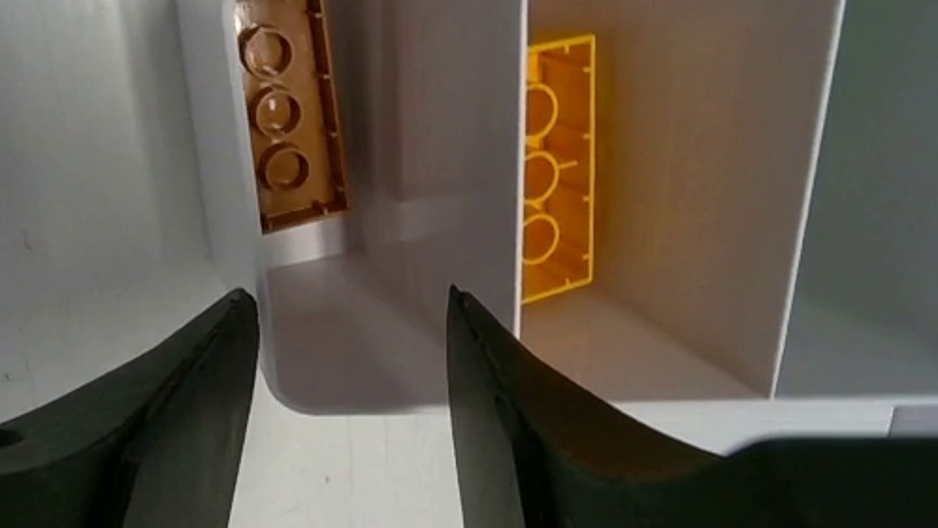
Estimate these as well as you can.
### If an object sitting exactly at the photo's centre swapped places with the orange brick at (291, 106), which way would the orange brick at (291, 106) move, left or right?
right

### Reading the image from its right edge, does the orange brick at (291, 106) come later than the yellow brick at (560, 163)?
yes

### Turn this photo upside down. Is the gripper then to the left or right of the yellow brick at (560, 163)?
right

